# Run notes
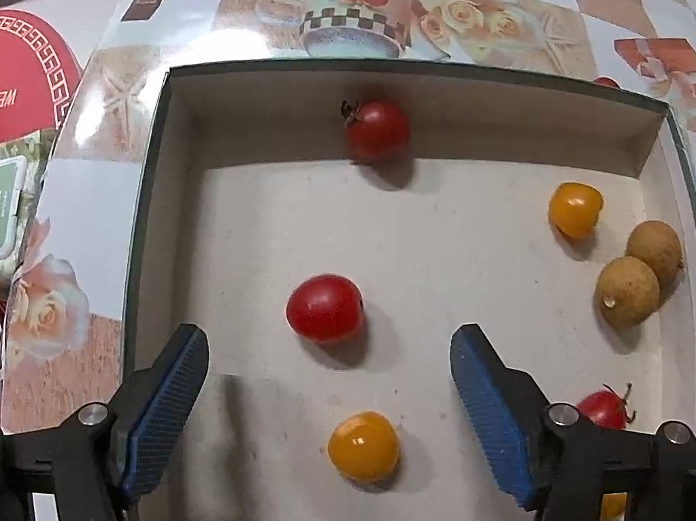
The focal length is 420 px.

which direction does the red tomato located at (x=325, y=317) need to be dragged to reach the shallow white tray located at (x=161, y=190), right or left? Left.
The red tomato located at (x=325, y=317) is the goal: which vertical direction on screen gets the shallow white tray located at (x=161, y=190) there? Down.
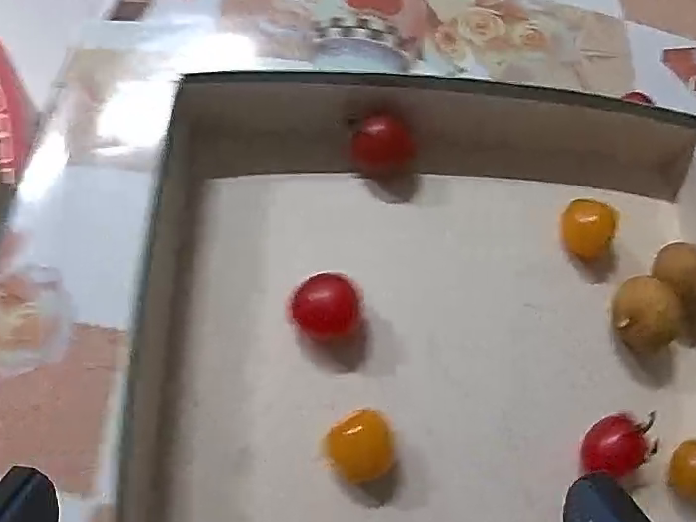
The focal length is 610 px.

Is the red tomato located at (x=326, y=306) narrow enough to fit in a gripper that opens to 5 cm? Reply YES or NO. YES.
